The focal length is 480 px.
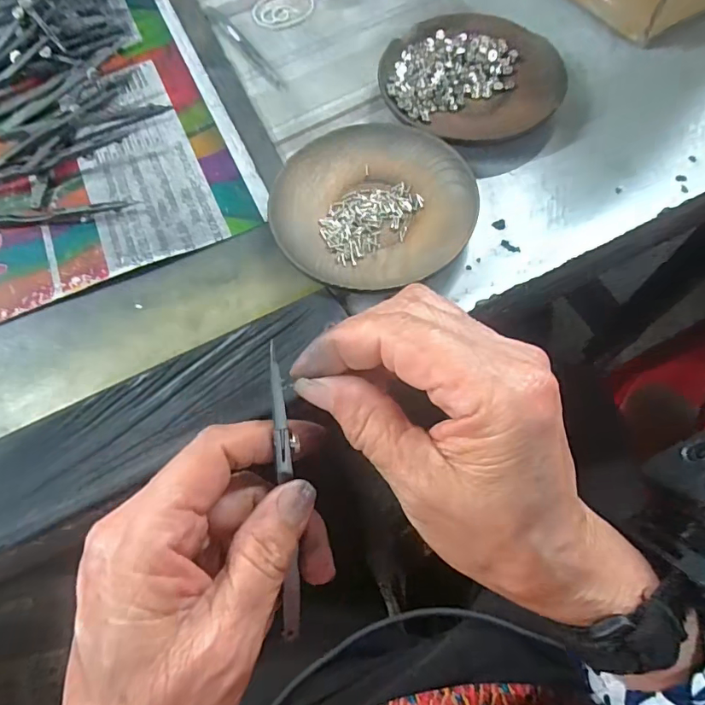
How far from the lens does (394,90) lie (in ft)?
0.998

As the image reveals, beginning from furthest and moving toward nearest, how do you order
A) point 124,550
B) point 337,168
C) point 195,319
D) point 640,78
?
1. point 640,78
2. point 337,168
3. point 195,319
4. point 124,550

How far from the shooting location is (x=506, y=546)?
0.145 metres

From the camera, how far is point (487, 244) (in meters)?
0.272

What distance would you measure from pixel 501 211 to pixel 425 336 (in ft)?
0.568

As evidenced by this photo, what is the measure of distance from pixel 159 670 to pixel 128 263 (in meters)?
0.210

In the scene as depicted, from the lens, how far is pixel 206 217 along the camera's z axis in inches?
11.28

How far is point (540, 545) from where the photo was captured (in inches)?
5.74

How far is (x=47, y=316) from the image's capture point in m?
0.264

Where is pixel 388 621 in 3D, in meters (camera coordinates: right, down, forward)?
(0.025, 0.189, 0.334)

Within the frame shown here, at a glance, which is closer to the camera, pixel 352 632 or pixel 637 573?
pixel 637 573

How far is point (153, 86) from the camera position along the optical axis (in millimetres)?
334

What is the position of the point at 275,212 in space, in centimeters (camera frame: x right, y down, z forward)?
(-4.4, -7.9, 27.1)

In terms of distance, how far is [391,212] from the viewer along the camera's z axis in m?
0.277

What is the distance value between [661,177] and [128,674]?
1.151ft

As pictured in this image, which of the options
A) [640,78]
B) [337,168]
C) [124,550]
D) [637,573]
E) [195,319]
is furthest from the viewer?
[640,78]

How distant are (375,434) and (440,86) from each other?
254 mm

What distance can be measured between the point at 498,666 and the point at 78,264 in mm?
365

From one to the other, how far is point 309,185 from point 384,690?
328 millimetres

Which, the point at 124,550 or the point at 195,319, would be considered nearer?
the point at 124,550

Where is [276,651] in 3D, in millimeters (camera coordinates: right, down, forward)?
(-49, 196, 312)

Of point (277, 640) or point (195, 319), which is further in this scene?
point (277, 640)

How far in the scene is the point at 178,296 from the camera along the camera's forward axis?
26.5 cm
